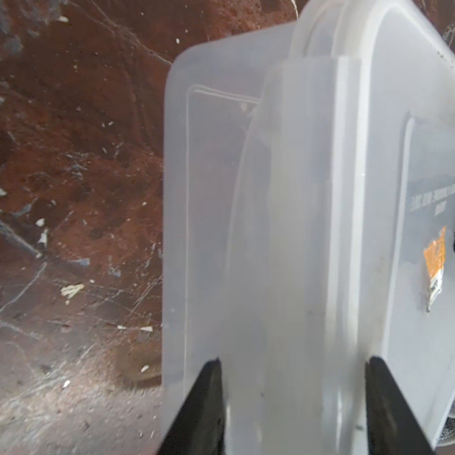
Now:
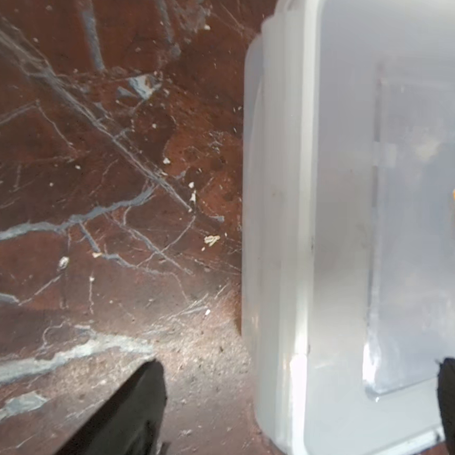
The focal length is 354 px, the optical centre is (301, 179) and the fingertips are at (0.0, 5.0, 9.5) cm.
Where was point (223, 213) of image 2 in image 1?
[88, 255]
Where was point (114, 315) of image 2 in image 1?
out of view
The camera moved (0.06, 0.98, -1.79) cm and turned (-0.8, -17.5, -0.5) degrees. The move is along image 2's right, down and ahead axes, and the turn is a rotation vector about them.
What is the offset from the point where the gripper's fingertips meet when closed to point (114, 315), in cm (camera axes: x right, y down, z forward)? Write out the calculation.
Match in image 1: out of view, so can't triangulate
Depth by eye ≈ 16.2 cm
Right of the camera ≈ -8.6 cm
Down from the camera ≈ 5.8 cm
From the fingertips = (right, down, depth) − fingertips = (-8.6, 5.8, 16.2) − (0.0, 5.0, 9.5) = (-8.6, 0.8, 6.7) cm
Would the fingertips close on that exact spot? no
